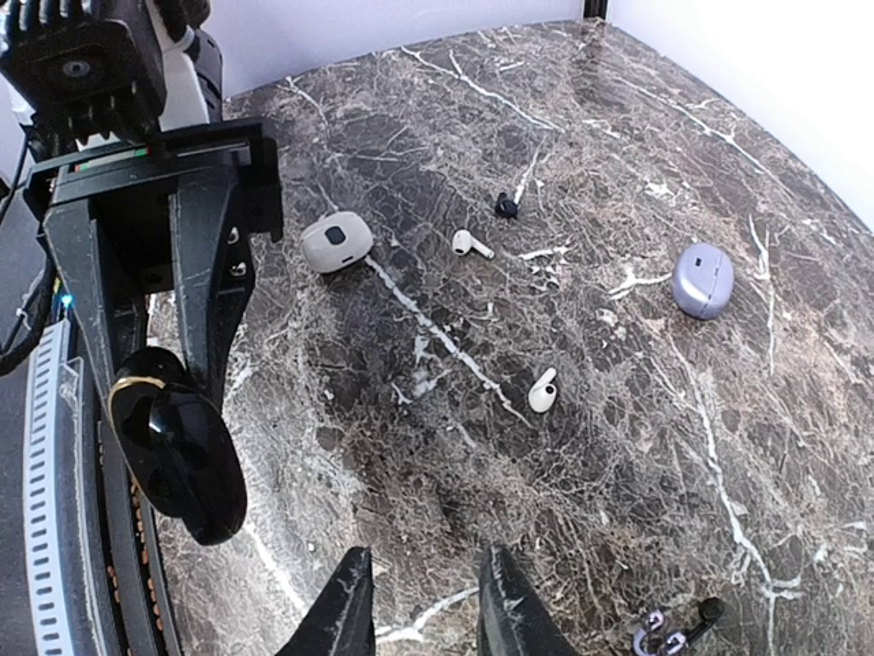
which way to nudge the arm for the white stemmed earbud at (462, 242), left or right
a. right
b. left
a
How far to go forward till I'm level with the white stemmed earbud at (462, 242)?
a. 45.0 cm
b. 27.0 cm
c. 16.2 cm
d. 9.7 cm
b
